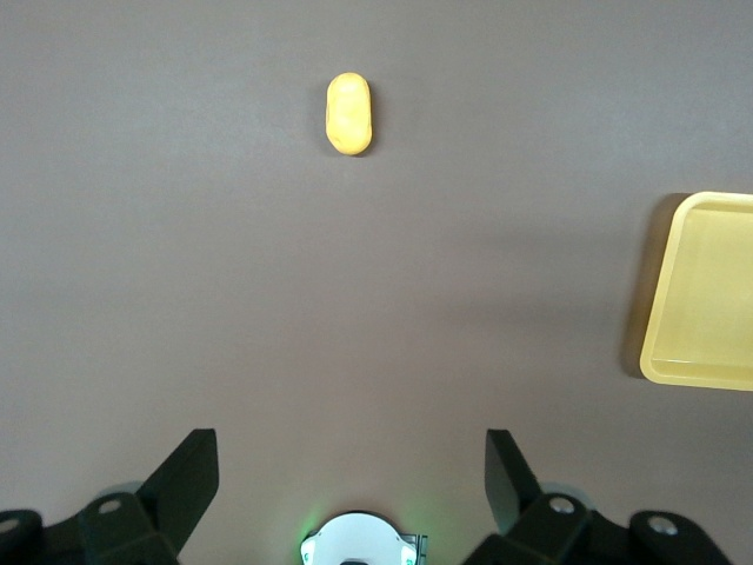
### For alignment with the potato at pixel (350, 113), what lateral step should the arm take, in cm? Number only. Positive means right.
-2.4

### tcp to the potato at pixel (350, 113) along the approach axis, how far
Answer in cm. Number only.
36.6

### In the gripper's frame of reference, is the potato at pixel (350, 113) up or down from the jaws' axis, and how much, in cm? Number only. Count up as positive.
22.5

